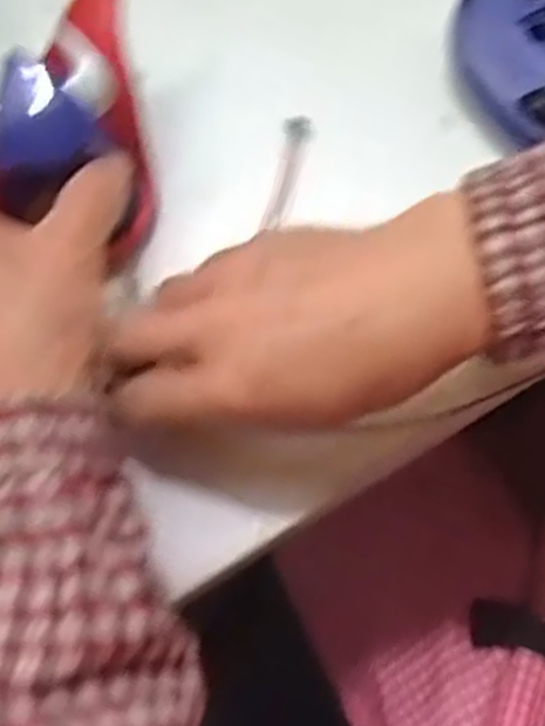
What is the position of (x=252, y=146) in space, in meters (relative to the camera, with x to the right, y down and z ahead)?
(-0.009, -0.106, 0.447)

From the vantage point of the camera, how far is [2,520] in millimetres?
280

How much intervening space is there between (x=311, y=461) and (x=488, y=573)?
0.22 meters

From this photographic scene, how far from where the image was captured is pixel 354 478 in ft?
1.21

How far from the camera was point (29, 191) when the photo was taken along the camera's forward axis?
14.03 inches

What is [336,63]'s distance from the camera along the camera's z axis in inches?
17.19

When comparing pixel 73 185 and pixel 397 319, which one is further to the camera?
pixel 73 185

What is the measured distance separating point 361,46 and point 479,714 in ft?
1.07

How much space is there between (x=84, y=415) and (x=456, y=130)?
22.4cm

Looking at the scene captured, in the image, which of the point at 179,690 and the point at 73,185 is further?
the point at 73,185

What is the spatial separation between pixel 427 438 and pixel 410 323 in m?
0.09

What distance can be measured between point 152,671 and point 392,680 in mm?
222

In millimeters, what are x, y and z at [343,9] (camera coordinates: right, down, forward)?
(36, -175, 447)

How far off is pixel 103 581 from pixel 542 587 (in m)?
0.33

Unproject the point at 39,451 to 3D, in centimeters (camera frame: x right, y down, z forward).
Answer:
(-7.2, 2.7, 29.3)

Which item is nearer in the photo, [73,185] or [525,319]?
[525,319]

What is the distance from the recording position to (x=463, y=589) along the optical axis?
53.8 cm

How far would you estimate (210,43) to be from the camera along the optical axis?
0.44 meters

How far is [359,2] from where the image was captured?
17.56 inches

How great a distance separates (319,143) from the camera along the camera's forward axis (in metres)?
0.44

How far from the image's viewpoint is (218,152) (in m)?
0.45
